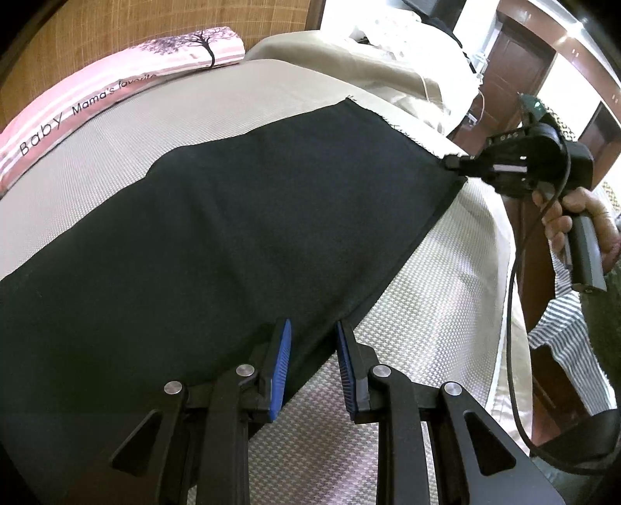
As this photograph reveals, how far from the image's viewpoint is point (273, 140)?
0.206 metres

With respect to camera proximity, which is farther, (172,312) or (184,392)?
(172,312)

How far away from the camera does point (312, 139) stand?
0.221 meters

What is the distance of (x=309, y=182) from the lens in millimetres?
187

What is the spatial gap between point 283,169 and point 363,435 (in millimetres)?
200

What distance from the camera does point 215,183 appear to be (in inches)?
6.51

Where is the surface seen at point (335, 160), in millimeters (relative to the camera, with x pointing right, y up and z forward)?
(23, 96, 210)

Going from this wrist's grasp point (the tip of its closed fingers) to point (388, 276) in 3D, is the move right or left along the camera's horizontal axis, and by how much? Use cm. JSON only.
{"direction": "right", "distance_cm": 5.3}

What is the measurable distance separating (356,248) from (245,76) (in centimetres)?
40.4

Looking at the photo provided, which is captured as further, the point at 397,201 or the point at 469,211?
the point at 469,211

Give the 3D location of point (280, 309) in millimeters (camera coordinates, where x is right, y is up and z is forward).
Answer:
(-17, -26, 131)

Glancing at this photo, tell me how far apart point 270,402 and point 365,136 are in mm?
276

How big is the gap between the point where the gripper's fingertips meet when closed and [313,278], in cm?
2.9

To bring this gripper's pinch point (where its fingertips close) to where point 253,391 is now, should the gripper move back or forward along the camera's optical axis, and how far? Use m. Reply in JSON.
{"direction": "back", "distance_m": 0.060}

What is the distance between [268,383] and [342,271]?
9.3 centimetres

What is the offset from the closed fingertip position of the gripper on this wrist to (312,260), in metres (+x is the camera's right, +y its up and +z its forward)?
(0.001, 0.036, 0.020)

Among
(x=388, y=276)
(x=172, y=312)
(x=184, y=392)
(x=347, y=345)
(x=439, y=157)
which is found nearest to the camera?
(x=184, y=392)

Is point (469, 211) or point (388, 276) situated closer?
point (388, 276)

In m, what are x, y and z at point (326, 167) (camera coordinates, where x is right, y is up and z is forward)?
(0.013, 0.085, 0.202)

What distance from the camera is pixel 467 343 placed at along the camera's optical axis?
0.147 m

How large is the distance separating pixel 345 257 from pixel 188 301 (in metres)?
0.102

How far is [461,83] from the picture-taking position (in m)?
0.579

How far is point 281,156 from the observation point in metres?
0.196

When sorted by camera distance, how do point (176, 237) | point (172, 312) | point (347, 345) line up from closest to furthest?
point (347, 345)
point (172, 312)
point (176, 237)

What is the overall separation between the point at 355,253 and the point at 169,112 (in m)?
0.308

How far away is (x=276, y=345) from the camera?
0.310ft

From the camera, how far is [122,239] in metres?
0.126
